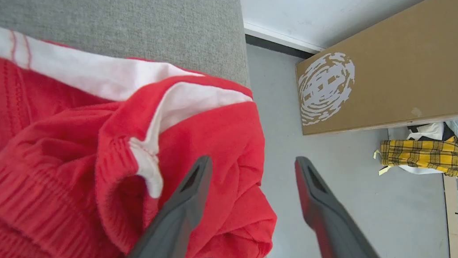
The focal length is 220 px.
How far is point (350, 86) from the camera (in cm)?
59.8
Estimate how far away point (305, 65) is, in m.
0.729
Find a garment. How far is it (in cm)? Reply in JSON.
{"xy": [440, 155], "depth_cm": 81.4}
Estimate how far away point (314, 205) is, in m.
0.081
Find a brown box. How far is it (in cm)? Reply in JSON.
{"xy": [438, 65], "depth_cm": 43.5}
